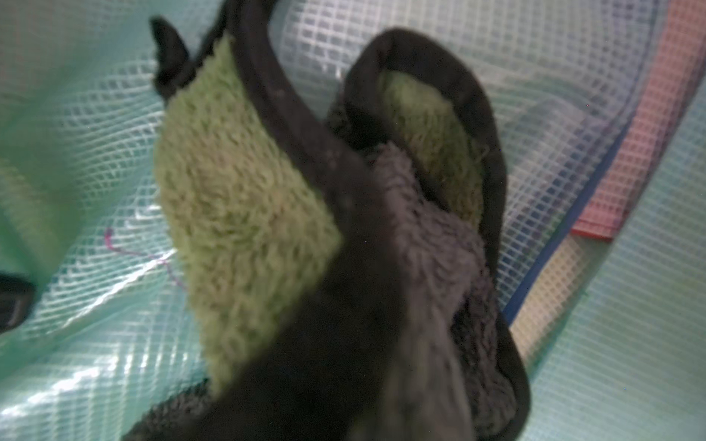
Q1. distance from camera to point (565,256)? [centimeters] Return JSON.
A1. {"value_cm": 8.9}

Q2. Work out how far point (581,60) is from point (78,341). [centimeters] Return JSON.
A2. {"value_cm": 18.8}

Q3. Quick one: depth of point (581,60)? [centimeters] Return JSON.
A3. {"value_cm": 7.6}

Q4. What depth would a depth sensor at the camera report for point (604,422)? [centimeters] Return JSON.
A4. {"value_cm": 9.3}

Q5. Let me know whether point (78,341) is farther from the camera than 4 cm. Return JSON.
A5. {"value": true}

